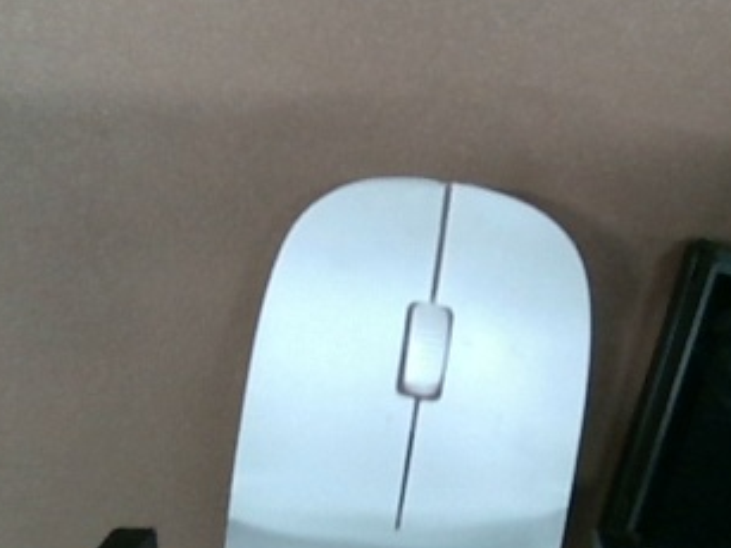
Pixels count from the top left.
Question: From where this photo was taken, how far away is pixel (x=586, y=1)?
A. 30.9 cm
B. 15.8 cm
Answer: B. 15.8 cm

Question: Along the viewing direction, how far away is pixel (x=334, y=48)?
A. 6.9 cm
B. 10.6 cm
C. 16.2 cm
D. 24.7 cm
Answer: C. 16.2 cm

Question: What distance separates pixel (x=334, y=422) from the camera?
A. 15.0 cm
B. 23.1 cm
Answer: A. 15.0 cm

Question: How far off is pixel (x=260, y=451) from whoever took this picture?
A. 15.2 cm
B. 1.6 cm
C. 3.4 cm
D. 7.2 cm
Answer: A. 15.2 cm

